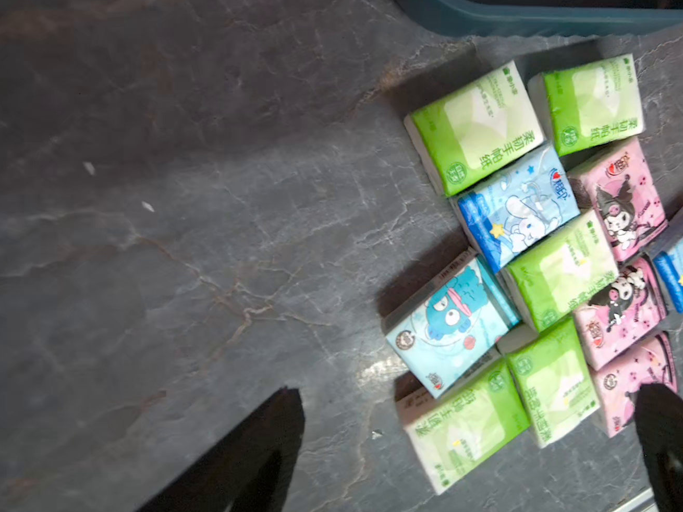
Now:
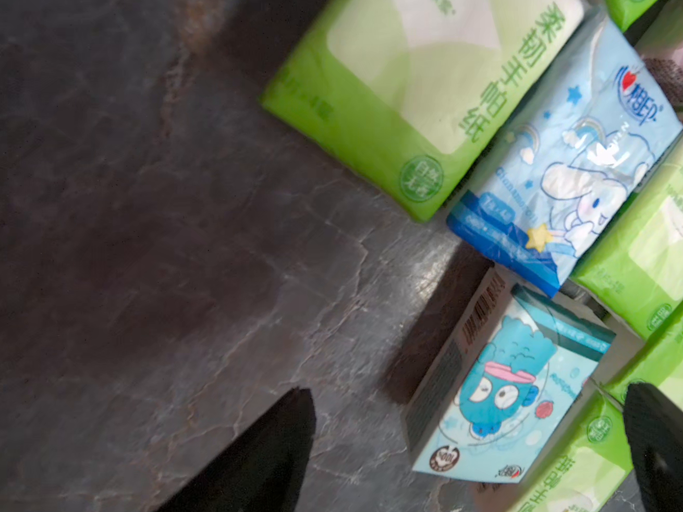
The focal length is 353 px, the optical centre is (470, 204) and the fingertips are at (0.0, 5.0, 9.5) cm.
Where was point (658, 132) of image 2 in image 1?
[565, 206]
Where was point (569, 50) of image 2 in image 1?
[533, 151]
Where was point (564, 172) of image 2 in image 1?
[517, 202]
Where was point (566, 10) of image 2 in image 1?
[536, 135]
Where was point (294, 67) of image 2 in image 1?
[429, 108]
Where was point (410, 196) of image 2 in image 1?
[449, 178]
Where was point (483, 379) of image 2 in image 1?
[444, 297]
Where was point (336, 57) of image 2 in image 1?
[445, 112]
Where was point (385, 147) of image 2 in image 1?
[448, 152]
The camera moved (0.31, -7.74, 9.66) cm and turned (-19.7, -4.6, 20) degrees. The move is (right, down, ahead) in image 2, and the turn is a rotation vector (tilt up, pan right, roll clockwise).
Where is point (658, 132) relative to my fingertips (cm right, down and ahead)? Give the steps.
Same point in image 1: (565, 206)
Lens distortion: small
Corrected for the turn = (565, 206) rotated by (19.7, 4.6, -20) degrees = (576, 38)
Shift in y = 38 − 132 = -94 px
Pixels from centre = 38 − 204 = -166 px
Depth = (focal length × move down − pixels from centre × move ahead) ÷ shift = (353 × (-7.74) − (-166) × 9.66) ÷ (-94) = (-2732.22 − (-1603.56)) ÷ (-94) = -1128.66 ÷ (-94) = 12.0 cm
Right of the camera = (x − centre x) × depth ÷ focal length = (658 − 470) × 12.0 ÷ 353 = 6.4 cm
Down from the camera = (y − centre y) × depth ÷ focal length = (132 − 204) × 12.0 ÷ 353 = -2.4 cm
Offset = (right, down, depth) − fingertips = (6.4, -2.4, 12.0) − (0.0, 5.0, 9.5) = (6.4, -7.4, 2.5) cm
Between the fingers? no
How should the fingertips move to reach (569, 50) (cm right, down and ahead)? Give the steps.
Same point in image 1: (533, 151)
Lens distortion: small
Corrected for the turn = (533, 151) rotated by (19.7, 4.6, -20) degrees = (524, -13)
Shift in y = -13 − 50 = -63 px
Pixels from centre = -13 − 204 = -217 px
Depth = (focal length × move down − pixels from centre × move ahead) ÷ shift = (353 × (-7.74) − (-217) × 9.66) ÷ (-63) = (-2732.22 − (-2096.22)) ÷ (-63) = -636 ÷ (-63) = 10.1 cm
Right of the camera ≈ 2.8 cm
Down from the camera ≈ -4.1 cm
Offset = (right, down, depth) − fingertips = (2.8, -4.1, 10.1) − (0.0, 5.0, 9.5) = (2.8, -9.1, 0.6) cm
Between the fingers? no
